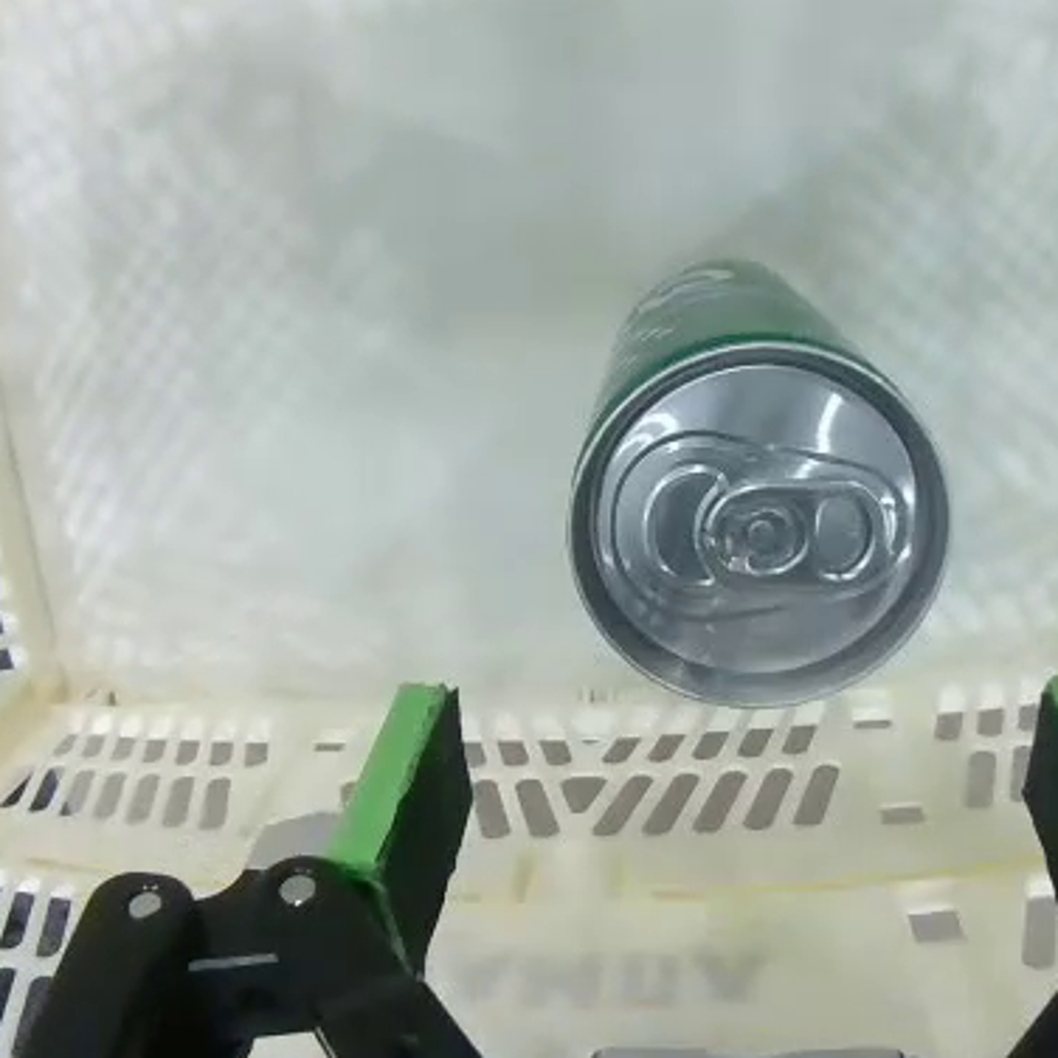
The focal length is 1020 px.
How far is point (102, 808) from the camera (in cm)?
22.6
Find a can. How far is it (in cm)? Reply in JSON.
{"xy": [758, 516], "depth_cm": 13.4}
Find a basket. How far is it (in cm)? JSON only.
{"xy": [257, 99], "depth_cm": 24.9}
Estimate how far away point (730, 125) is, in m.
0.25
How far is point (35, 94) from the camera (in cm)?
24.8
